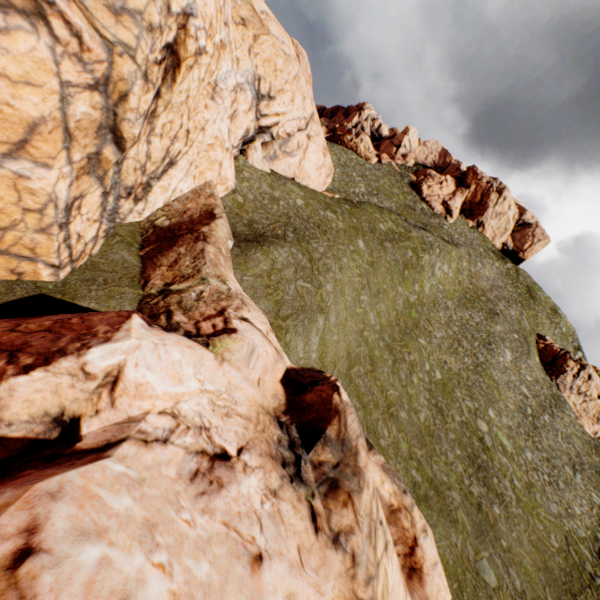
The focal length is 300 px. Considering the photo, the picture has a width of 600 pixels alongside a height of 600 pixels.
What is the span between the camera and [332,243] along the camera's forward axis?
24891mm

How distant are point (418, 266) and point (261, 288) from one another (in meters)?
24.5

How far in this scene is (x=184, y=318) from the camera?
12805mm

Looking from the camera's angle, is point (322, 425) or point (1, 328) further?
point (322, 425)

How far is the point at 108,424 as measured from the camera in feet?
25.0

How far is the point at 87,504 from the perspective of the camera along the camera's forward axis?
4836mm

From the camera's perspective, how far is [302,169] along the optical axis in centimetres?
3097

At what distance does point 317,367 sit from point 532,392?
122ft

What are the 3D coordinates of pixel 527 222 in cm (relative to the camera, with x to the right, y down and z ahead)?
(5300, -1803, 6994)

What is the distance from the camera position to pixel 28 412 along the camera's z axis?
659 cm

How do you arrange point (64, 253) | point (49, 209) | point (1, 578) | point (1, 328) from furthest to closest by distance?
point (64, 253) → point (49, 209) → point (1, 328) → point (1, 578)

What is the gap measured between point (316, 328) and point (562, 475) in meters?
31.0

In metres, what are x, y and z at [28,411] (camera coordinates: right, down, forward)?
(-5.97, 2.44, 6.60)

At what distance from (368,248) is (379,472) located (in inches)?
806

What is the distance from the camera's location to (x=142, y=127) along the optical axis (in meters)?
11.9

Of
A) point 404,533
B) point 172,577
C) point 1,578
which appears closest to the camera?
point 1,578

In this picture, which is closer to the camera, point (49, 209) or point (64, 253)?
point (49, 209)

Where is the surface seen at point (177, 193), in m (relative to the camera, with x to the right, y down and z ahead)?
(-7.33, -6.38, 17.98)

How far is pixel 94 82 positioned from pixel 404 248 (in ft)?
105

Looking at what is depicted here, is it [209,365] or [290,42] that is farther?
[290,42]

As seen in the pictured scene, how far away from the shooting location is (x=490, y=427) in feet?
91.9

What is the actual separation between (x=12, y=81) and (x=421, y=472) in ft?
83.0

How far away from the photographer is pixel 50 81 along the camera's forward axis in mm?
8078
